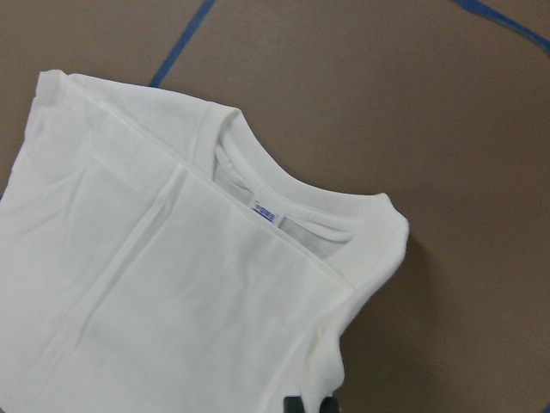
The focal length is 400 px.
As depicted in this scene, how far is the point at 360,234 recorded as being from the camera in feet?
0.983

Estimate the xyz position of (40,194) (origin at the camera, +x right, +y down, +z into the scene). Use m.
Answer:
(-0.236, -0.011, 0.398)

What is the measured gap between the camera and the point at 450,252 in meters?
0.283

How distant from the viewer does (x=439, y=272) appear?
28.4 centimetres

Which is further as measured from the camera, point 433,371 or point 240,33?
point 240,33

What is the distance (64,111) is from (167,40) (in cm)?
12.7

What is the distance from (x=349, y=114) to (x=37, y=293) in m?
0.342

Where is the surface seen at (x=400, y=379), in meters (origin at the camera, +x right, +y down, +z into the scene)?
(0.090, 0.126, 0.287)

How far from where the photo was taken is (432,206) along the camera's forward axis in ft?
0.947

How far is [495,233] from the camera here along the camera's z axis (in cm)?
27.5

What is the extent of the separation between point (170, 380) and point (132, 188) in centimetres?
17.2

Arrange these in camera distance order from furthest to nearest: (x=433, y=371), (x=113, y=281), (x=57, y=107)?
(x=57, y=107), (x=113, y=281), (x=433, y=371)

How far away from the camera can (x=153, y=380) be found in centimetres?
34.5

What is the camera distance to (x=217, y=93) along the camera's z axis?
34.8 centimetres

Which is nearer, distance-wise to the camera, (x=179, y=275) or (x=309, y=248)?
(x=309, y=248)

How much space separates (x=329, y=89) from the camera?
317mm

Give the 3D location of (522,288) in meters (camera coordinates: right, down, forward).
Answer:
(0.167, 0.056, 0.268)

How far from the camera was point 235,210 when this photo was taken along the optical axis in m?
0.332

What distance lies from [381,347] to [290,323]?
2.76 inches

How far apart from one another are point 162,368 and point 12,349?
17.3 cm

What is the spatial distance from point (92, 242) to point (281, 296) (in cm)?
19.0

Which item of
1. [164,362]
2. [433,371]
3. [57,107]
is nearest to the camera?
[433,371]

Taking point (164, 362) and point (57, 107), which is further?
point (57, 107)
